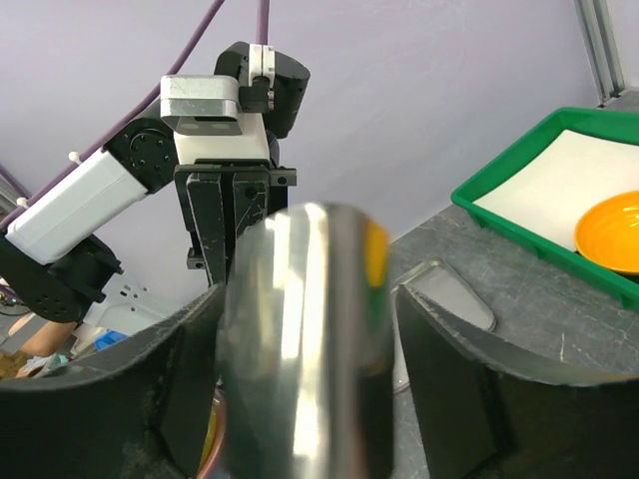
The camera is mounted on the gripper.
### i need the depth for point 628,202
approximately 46.2 centimeters

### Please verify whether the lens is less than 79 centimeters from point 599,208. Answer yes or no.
yes

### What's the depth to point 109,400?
approximately 6.2 centimeters

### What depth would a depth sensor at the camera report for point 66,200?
approximately 36.7 centimeters

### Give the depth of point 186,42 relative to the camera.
approximately 61.6 centimeters

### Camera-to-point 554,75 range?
approximately 71.8 centimeters

